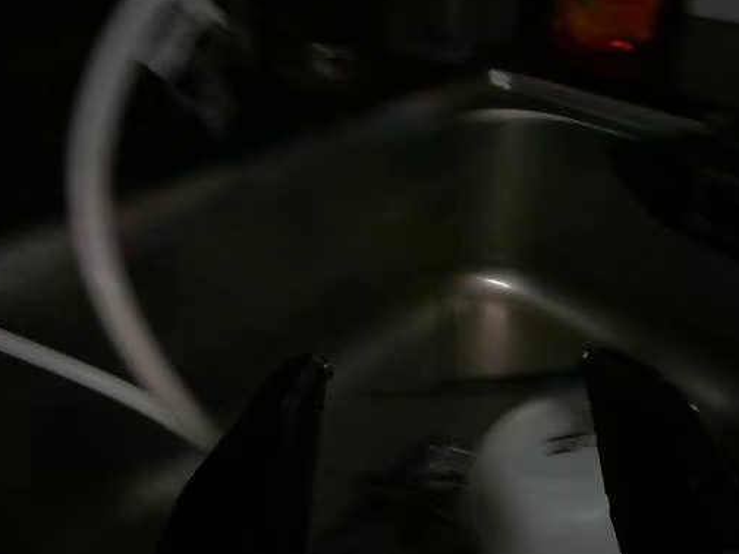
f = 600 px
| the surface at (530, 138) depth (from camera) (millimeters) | 490 |
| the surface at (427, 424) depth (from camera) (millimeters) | 480 |
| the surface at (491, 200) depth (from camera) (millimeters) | 530 |
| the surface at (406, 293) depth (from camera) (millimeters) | 539 |
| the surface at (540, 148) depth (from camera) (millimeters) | 491 |
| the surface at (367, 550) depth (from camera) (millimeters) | 402 |
